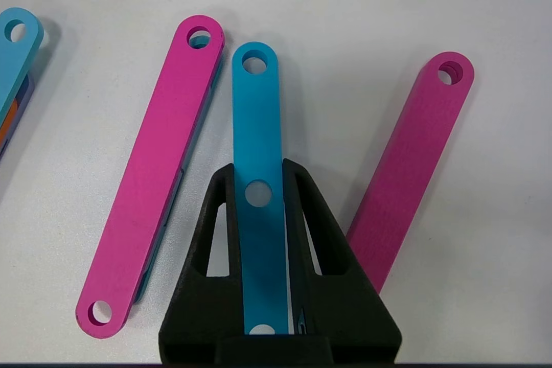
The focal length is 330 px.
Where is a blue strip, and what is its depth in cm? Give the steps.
Pixel: (257, 117)
Opposite edges: (251, 42), (268, 324)
Size in the image = √((268 − 251)² + (324 − 42)²) = 283 px
Physical size ≈ 10.9 cm
Depth = focal length × physical size ÷ size in the image = 330 × 10.9 ÷ 283 = 12.7 cm
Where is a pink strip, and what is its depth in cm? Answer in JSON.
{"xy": [153, 174], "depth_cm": 12.8}
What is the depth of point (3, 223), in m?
0.144
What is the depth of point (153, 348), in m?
0.133
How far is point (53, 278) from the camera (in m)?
0.140
